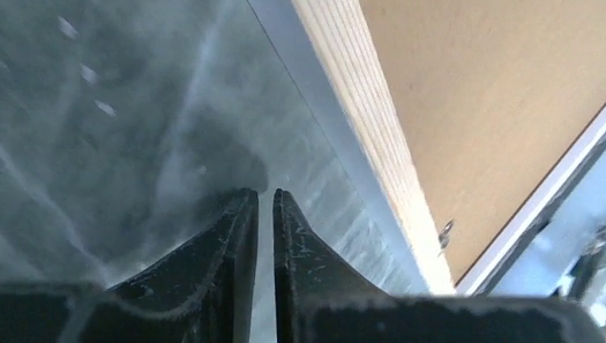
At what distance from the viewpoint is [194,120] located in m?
0.122

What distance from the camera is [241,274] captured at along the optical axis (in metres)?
0.105

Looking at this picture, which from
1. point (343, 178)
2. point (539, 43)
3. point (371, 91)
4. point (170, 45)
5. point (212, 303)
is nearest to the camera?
point (212, 303)

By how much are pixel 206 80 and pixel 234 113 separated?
0.049ft

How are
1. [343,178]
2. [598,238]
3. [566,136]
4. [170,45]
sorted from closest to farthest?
[170,45] < [343,178] < [566,136] < [598,238]

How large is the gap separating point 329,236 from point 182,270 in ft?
0.397

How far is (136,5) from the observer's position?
95 mm

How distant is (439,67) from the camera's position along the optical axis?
170mm

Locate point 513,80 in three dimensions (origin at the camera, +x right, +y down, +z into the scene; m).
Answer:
(0.092, -0.040, 0.219)

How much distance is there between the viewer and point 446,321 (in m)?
0.033

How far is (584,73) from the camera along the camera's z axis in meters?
0.285

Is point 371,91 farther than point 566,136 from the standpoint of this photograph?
No

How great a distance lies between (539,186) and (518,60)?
166 mm

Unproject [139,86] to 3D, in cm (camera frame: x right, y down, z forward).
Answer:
(-3.5, -1.8, 10.5)

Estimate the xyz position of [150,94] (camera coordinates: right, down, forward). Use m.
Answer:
(-0.034, -0.017, 0.109)

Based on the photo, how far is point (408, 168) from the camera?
176 millimetres

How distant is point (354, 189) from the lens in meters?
0.196

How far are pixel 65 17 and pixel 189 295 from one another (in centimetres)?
5.5

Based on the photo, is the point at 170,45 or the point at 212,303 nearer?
the point at 212,303

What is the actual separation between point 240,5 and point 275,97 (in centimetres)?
3.1

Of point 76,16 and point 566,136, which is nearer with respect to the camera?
point 76,16

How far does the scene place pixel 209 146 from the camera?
129 millimetres
